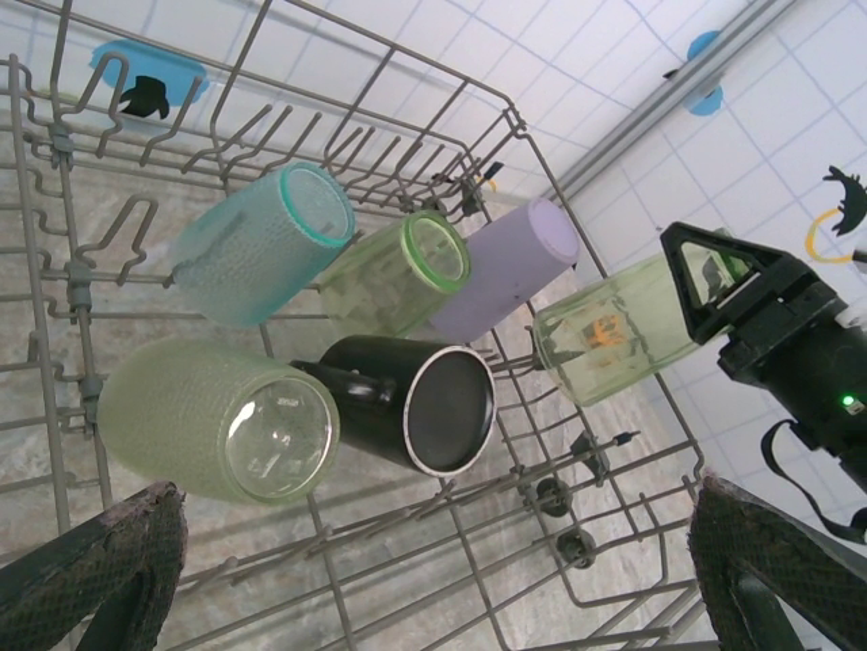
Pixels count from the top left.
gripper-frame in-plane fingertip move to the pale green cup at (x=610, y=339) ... 12.0 centimeters right, 10.1 centimeters down
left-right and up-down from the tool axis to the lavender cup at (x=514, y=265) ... 6.1 centimeters right, 7.4 centimeters down
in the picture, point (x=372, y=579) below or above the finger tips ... below
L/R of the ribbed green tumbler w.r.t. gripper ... left
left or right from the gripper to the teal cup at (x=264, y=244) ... left
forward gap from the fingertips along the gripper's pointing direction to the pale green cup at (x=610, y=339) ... 25.0 centimeters
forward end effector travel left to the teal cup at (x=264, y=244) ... 21.2 centimeters
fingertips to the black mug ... 19.8 centimeters
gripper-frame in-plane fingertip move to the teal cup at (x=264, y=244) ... 9.5 centimeters left, 2.1 centimeters down
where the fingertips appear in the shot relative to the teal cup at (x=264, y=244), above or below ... below
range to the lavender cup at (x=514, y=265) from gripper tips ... 33.4 centimeters
